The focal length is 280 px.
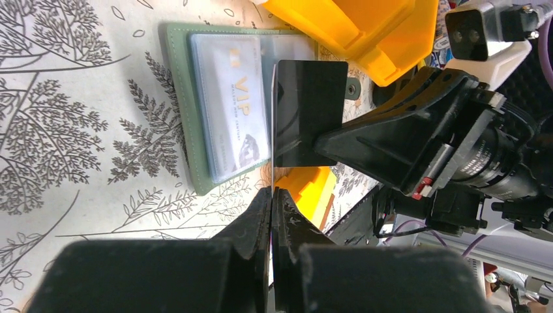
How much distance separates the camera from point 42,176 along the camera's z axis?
0.122 m

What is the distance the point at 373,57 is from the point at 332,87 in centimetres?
9.8

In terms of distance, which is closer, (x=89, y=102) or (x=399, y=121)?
(x=89, y=102)

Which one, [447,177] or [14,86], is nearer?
[14,86]

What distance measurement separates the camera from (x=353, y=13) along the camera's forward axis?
0.819 ft

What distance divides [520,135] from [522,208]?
80 mm

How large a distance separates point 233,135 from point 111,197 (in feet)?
0.270

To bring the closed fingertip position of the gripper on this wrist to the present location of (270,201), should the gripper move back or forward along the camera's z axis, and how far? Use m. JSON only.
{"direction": "back", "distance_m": 0.032}

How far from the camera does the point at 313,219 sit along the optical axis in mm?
254

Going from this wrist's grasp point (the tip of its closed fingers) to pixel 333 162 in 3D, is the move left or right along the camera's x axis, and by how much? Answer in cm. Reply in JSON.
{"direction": "right", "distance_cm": 4.9}

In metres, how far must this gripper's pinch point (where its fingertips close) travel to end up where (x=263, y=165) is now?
0.082

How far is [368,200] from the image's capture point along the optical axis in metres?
0.455

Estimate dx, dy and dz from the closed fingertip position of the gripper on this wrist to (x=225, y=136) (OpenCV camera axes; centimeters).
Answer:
(-3.3, -3.4, 3.9)

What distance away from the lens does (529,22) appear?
0.192 meters

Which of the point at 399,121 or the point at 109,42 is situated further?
the point at 399,121

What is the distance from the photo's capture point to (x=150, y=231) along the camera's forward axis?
16.6 cm

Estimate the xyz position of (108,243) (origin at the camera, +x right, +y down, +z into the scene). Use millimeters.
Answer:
(-20, 10, 33)

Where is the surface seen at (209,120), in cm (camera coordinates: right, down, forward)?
(-4.3, -2.5, 17.7)

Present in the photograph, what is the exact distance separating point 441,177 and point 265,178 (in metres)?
0.141

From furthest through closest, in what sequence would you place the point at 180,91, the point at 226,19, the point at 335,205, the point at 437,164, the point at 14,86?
the point at 335,205 > the point at 437,164 > the point at 226,19 > the point at 180,91 > the point at 14,86

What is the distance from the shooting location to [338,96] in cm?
21.9

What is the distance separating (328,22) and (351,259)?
21.6 cm

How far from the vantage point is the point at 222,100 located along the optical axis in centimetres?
18.2

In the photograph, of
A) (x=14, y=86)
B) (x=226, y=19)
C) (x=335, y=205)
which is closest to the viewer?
(x=14, y=86)

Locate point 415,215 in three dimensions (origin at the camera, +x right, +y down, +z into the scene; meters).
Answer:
(0.250, 0.101, 0.505)

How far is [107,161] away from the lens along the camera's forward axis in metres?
0.141

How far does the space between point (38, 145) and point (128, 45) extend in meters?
0.063
